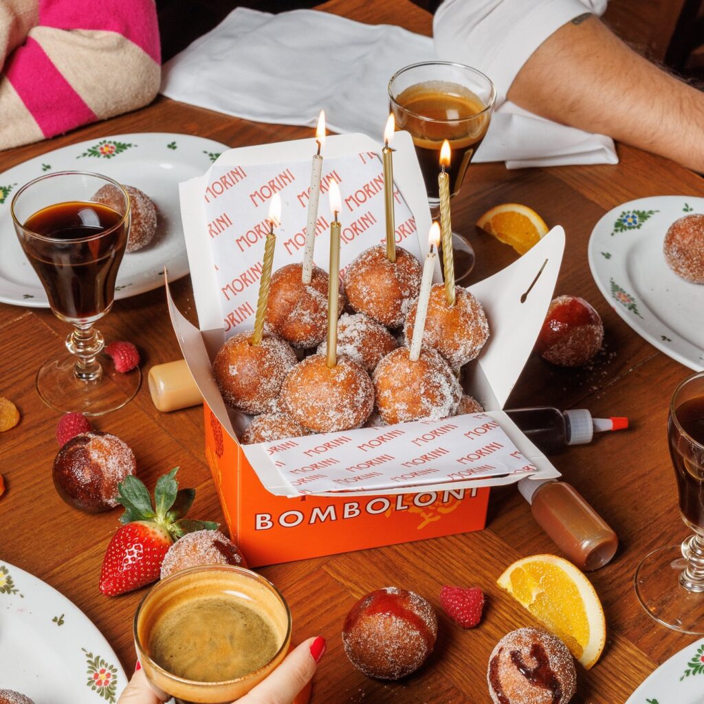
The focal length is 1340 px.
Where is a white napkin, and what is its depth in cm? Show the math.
Position in the image: (344, 82)
Opposite edges: (179, 53), (612, 145)
Size in the image = sqrt((612 - 179)**2 + (145 - 53)**2) = 443 px
Real size ~ 33.2 cm
Depth = focal length * real size / size in the image = 1340 * 33.2 / 443 = 100.4 cm
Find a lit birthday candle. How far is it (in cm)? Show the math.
Position in the image: (333, 275)
Opposite edges: (331, 367), (334, 182)
Size in the image = sqrt((334 - 331)**2 + (367 - 182)**2) = 185 px
Real size ~ 8.6 cm
Depth = focal length * real size / size in the image = 1340 * 8.6 / 185 = 62.3 cm
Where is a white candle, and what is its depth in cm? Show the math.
Position in the image: (313, 200)
Opposite edges: (304, 283), (322, 110)
Size in the image = sqrt((322 - 304)**2 + (283 - 110)**2) = 174 px
Real size ~ 8.7 cm
Depth = focal length * real size / size in the image = 1340 * 8.7 / 174 = 67.0 cm
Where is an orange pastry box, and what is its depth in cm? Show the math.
Position in the image: (353, 460)
Opposite edges: (272, 146), (410, 540)
Size in the image = sqrt((410 - 272)**2 + (540 - 146)**2) = 417 px
Real size ~ 21.2 cm
Depth = focal length * real size / size in the image = 1340 * 21.2 / 417 = 68.1 cm
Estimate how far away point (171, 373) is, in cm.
74.5
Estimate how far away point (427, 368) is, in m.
0.658
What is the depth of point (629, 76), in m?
0.975
